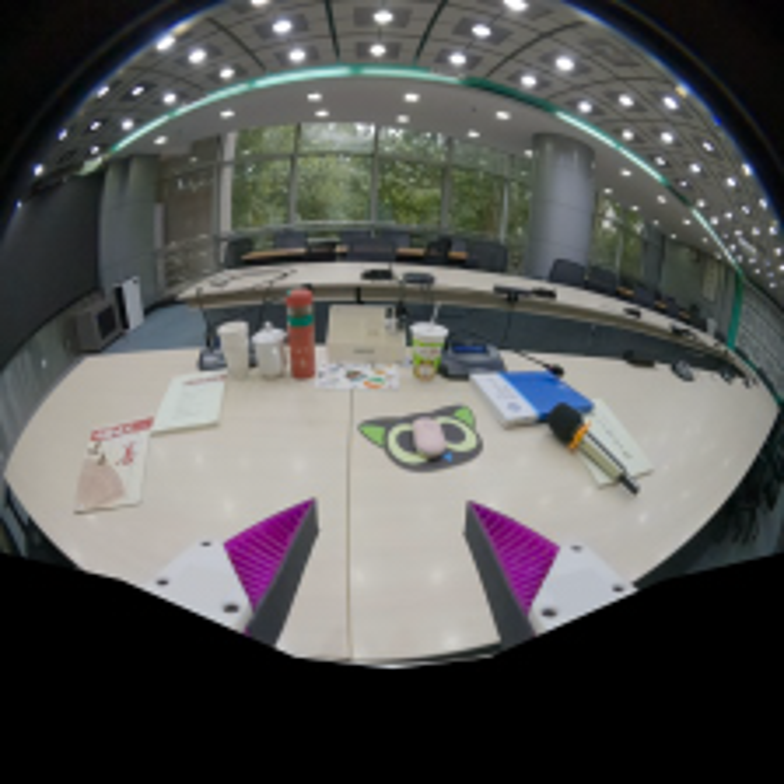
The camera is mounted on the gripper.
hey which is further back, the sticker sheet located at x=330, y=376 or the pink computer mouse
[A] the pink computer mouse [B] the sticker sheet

[B]

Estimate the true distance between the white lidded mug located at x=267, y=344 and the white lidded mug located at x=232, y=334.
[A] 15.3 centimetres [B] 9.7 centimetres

[B]

